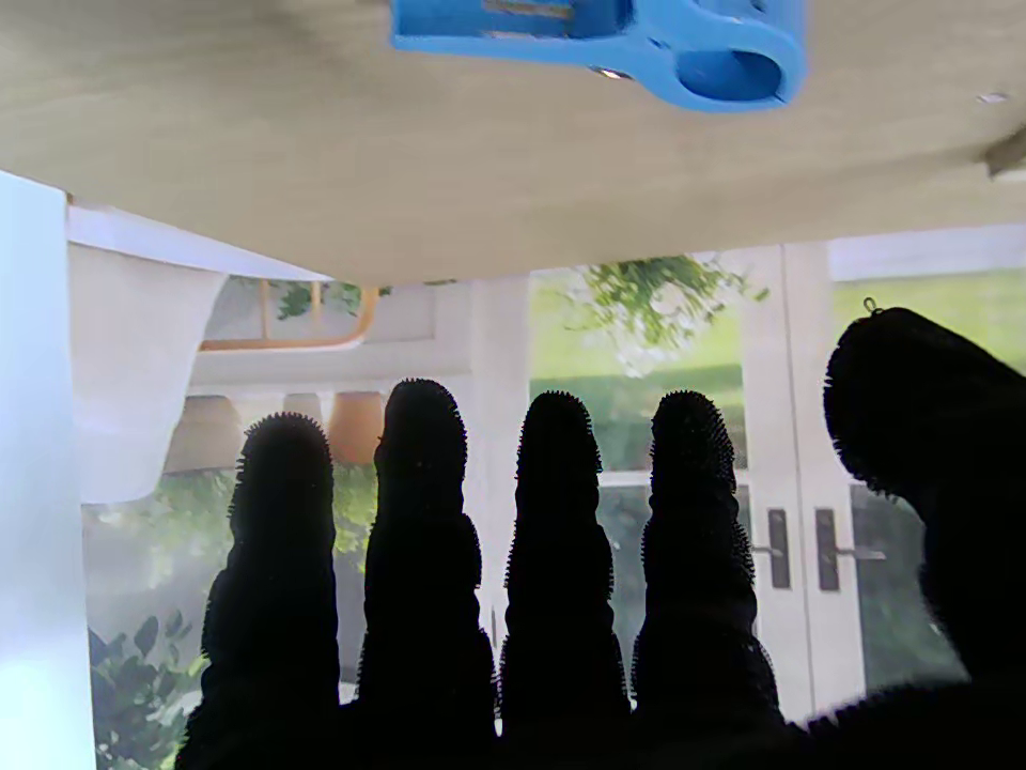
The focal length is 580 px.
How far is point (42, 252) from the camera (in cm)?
51.0
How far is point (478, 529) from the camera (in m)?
0.628
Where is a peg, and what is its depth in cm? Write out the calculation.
Position in the image: (658, 36)
Edges: (464, 56), (805, 56)
Size in pixels = 805 - 464 = 341 px
Real size ≈ 11.6 cm
Depth = focal length · real size / size in pixels = 580 · 11.6 / 341 = 19.7 cm
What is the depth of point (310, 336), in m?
0.651
